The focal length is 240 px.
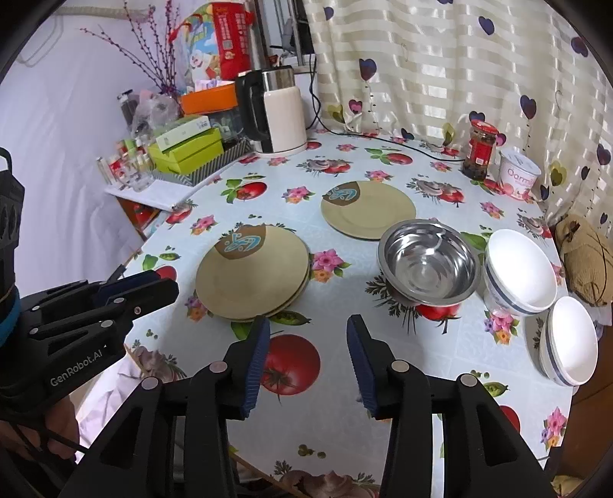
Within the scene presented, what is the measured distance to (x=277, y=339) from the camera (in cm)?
24.3

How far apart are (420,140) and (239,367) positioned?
697 mm

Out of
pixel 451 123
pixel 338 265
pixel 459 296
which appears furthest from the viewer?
pixel 451 123

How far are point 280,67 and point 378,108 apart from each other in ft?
0.924

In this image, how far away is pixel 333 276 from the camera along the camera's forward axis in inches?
11.43

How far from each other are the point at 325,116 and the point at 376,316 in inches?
23.93

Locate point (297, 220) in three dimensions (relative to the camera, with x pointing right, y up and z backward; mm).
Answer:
(-13, 64, -372)

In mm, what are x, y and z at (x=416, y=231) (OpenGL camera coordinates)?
(141, 37, -278)

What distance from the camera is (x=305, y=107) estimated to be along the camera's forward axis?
617mm

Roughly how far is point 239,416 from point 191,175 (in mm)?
573

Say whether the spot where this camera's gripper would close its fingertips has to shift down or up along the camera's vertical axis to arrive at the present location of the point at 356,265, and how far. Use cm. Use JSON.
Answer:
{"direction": "up", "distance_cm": 3.0}

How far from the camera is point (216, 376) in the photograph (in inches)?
2.71

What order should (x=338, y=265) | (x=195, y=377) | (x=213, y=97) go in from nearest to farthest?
(x=195, y=377) → (x=338, y=265) → (x=213, y=97)

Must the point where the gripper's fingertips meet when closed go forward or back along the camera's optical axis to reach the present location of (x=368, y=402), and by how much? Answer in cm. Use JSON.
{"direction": "back", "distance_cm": 5.6}

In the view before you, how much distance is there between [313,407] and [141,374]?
0.717 ft

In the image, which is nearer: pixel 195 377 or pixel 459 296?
pixel 195 377

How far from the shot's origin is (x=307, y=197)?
411 millimetres

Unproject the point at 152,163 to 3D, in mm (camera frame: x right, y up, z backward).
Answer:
(-544, 343, -655)

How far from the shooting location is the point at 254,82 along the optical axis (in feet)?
1.296

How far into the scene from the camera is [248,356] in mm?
83

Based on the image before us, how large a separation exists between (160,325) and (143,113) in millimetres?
860

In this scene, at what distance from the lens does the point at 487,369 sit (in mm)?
177

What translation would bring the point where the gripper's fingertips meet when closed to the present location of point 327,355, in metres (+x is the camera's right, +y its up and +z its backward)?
(0.021, -0.060, -0.096)

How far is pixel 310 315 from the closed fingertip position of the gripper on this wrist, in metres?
0.131

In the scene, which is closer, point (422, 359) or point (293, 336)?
point (422, 359)

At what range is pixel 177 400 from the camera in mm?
59
